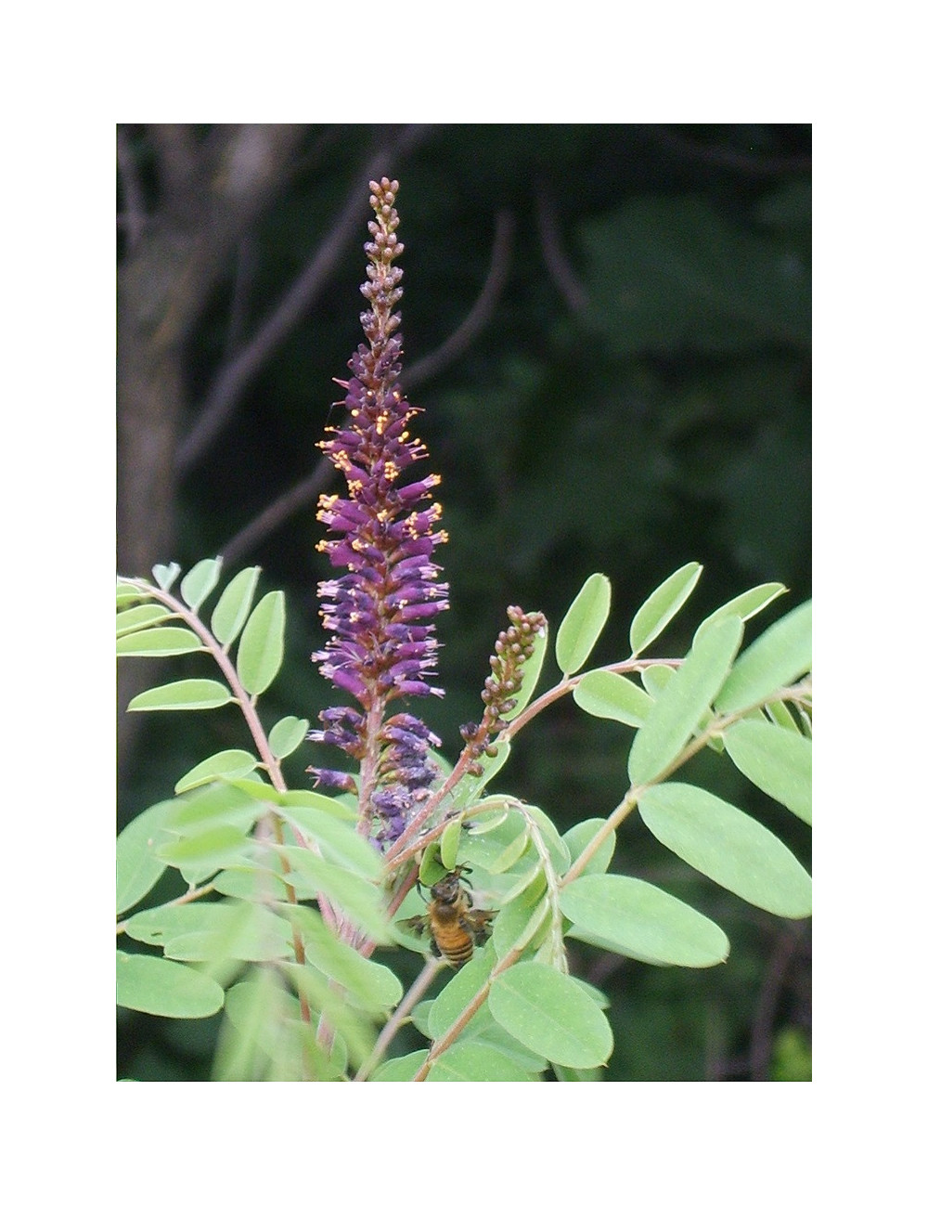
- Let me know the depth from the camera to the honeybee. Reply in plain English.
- 27.4 cm, roughly.
